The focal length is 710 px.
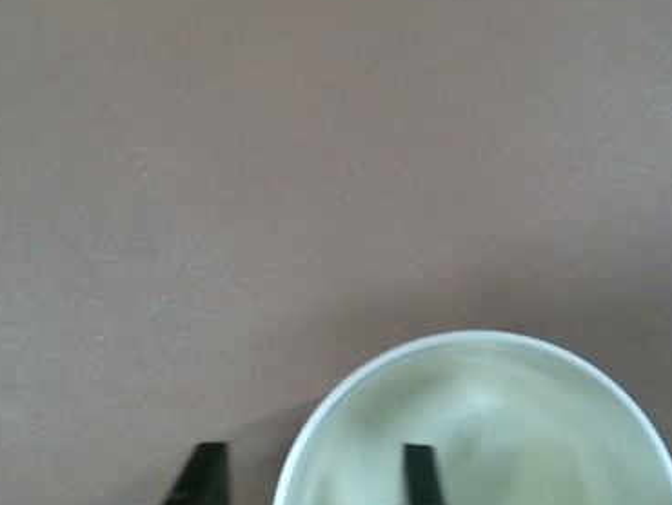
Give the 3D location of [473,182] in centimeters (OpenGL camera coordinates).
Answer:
(4.3, 2.2, -21.8)

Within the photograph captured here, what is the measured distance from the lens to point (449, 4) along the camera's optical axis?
8.82 inches

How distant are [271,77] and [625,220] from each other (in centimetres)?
12.0

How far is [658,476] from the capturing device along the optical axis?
0.458 feet

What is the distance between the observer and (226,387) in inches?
8.35

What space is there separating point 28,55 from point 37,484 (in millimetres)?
132

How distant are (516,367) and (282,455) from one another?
3.08 inches

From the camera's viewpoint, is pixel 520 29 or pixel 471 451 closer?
pixel 471 451

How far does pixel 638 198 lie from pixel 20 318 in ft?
0.63

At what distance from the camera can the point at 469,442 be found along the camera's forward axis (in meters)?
0.19

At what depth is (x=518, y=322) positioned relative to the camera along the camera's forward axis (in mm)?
213

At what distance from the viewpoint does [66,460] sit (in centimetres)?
21.0

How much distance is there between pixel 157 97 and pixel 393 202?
0.08 metres

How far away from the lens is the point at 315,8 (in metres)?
0.22

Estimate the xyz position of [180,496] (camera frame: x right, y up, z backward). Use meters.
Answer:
(-0.030, -0.047, -0.136)

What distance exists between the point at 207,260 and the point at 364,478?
0.260 ft

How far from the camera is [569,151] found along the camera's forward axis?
0.717ft

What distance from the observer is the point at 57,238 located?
217 mm

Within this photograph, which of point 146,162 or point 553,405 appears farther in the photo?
point 146,162

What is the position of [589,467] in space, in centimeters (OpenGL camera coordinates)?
(5.9, -5.0, -16.4)
